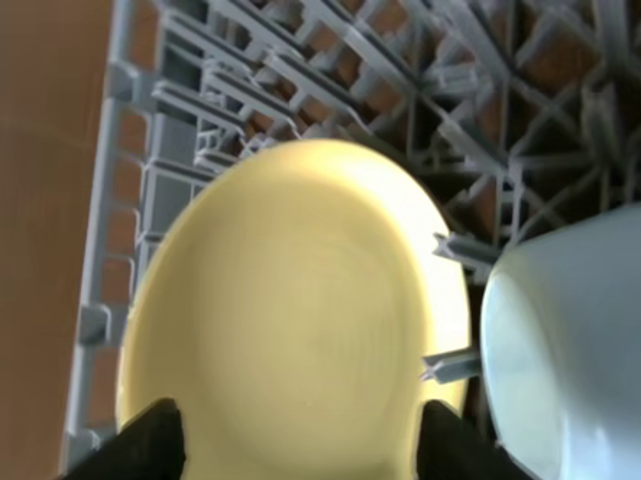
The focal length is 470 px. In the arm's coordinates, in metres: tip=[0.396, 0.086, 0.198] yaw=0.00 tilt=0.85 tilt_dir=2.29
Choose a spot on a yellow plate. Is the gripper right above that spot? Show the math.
Yellow plate: pixel (300, 298)
Spot straight below the gripper: (479, 377)
Gap right in the image: about -0.063 m
Gap up in the image: about 0.034 m
Image right, in the arm's axes = (cos(yaw), sin(yaw)) = (cos(0.00), sin(0.00)) = (1.000, 0.000)
Image up, in the arm's axes = (-sin(yaw), cos(yaw)) = (0.000, 1.000)
Move = gap right * image right + gap up * image up = -0.063 * (1.000, 0.000) + 0.034 * (0.000, 1.000) = (-0.063, 0.034) m
Goal = tip + move = (0.396, 0.086) + (-0.063, 0.034) = (0.333, 0.120) m
Length of the move = sqrt((-0.063)^2 + 0.034^2) = 0.072 m
Lined up (within 0.02 m)? 0.072 >= 0.02, so no
